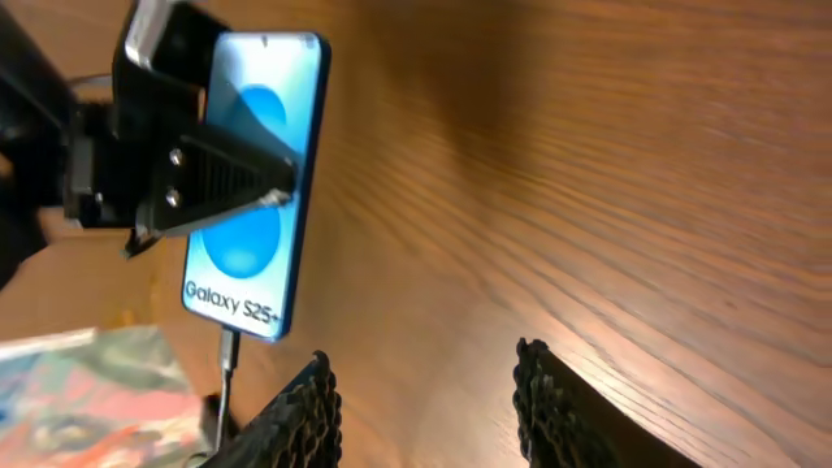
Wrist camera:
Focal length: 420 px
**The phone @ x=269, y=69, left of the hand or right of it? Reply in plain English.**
Left, that's it.

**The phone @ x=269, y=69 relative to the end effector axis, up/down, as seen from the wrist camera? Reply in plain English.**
Nudge it 58mm up.

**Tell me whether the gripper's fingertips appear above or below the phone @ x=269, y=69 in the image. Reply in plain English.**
In the image, the gripper's fingertips are below the phone @ x=269, y=69.

